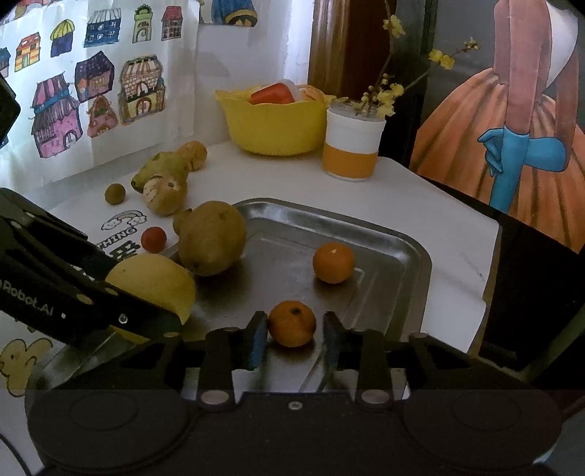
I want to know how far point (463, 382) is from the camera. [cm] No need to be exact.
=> approximately 5 cm
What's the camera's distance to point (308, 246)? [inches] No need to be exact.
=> approximately 10 in
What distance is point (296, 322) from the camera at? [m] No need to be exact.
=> approximately 0.16 m
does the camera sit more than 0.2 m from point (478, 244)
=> yes
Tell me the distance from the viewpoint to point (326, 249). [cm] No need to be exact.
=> approximately 21 cm
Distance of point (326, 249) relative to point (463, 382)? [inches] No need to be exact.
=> approximately 6 in
